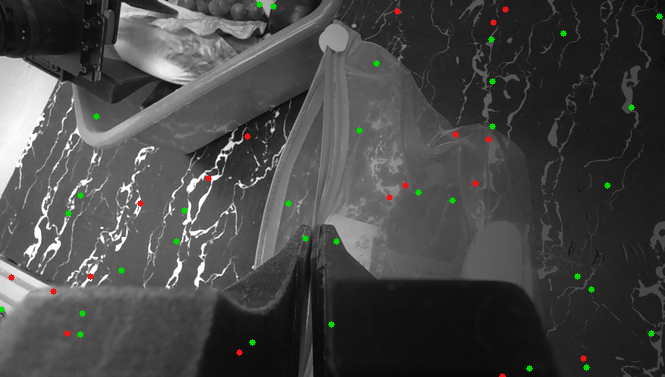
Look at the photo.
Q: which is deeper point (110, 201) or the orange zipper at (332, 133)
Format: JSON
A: {"value": "point (110, 201)"}
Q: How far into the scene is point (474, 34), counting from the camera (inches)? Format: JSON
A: {"value_in": 16}
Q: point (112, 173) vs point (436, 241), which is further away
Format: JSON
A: {"value": "point (112, 173)"}
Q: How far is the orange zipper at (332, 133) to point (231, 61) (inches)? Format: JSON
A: {"value_in": 8}
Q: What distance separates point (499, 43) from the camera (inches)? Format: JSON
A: {"value_in": 15}
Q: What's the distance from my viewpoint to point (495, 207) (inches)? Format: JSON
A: {"value_in": 14}
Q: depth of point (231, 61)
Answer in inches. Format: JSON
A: {"value_in": 13}
